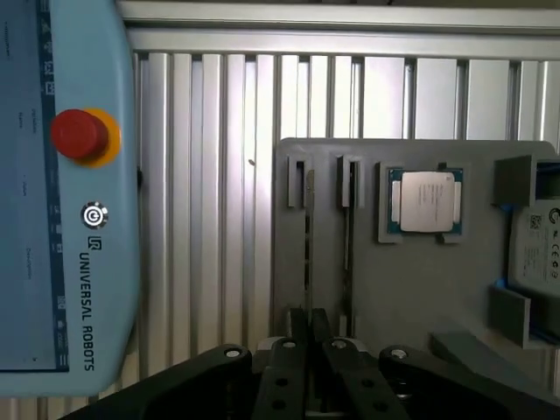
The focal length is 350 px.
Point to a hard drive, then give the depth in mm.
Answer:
(538, 246), 224 mm

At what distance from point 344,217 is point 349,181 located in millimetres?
30

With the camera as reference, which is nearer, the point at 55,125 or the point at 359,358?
the point at 359,358

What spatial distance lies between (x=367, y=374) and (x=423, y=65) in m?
0.24

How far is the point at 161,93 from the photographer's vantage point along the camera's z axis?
0.840 ft

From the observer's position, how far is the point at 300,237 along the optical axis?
0.26 m

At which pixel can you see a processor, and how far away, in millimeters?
(426, 201), 241 millimeters

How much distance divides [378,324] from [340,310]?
31 millimetres

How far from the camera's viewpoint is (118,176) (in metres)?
0.22

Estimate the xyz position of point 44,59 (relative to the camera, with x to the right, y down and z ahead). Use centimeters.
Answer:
(-14.9, -9.8, 21.6)

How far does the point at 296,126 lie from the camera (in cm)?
25.8

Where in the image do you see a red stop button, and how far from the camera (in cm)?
(80, 133), 19.7 cm

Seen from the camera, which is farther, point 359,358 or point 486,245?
point 486,245

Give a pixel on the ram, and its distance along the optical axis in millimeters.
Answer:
(308, 246), 256 millimeters

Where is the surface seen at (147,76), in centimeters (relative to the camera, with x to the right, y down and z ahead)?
(-9.9, -10.3, 25.7)

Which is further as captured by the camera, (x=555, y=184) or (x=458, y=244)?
(x=458, y=244)

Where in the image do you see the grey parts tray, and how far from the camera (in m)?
[420, 290], 0.257 m

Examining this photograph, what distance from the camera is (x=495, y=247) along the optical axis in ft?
0.84

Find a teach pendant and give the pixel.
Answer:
(71, 263)

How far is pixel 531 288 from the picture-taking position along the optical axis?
0.752ft

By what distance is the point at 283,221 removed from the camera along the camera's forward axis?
0.26 metres

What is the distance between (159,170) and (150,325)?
12.0 cm

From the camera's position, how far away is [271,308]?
0.26 m
